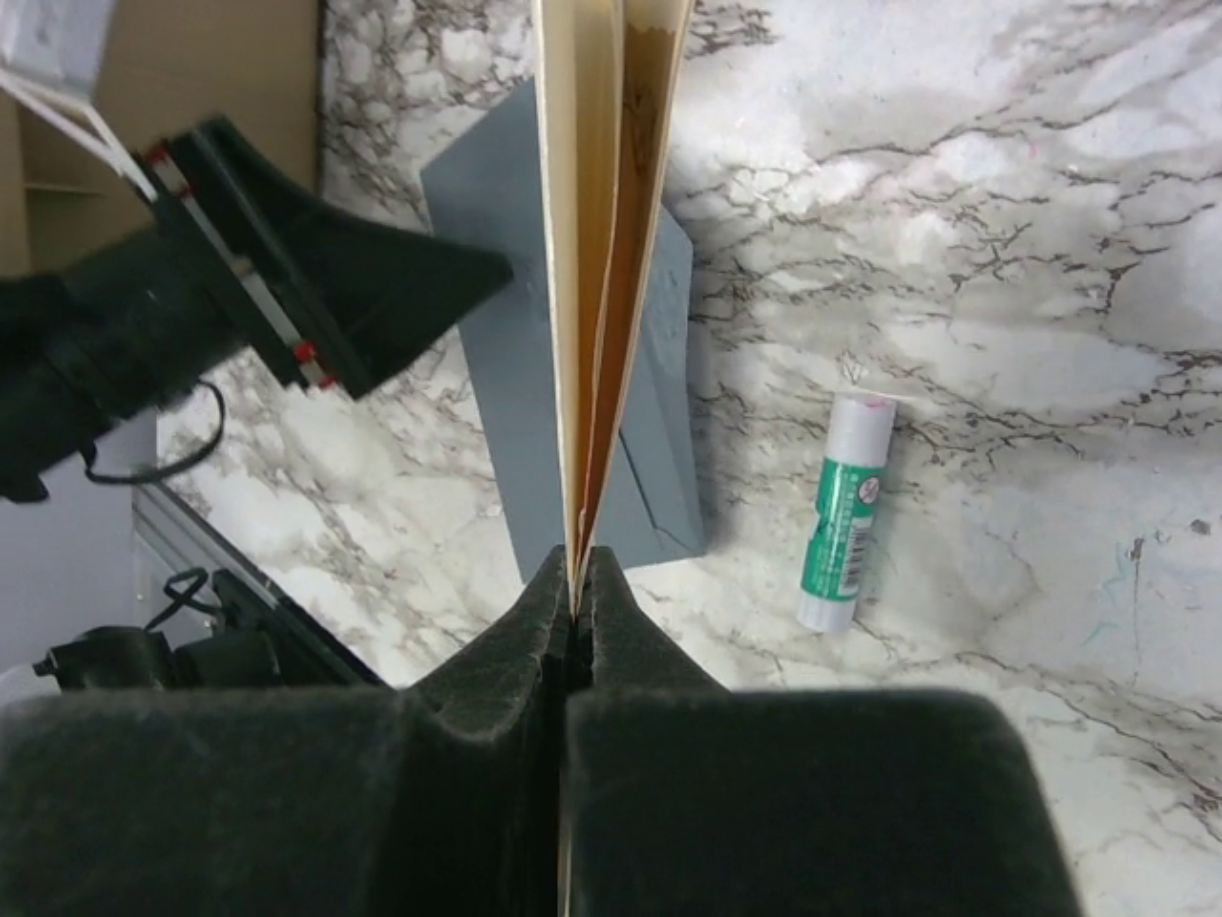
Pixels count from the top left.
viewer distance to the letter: 0.11 metres
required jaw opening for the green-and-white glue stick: 0.02 metres
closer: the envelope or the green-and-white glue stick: the green-and-white glue stick
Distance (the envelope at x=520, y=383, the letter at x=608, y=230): 0.25 metres
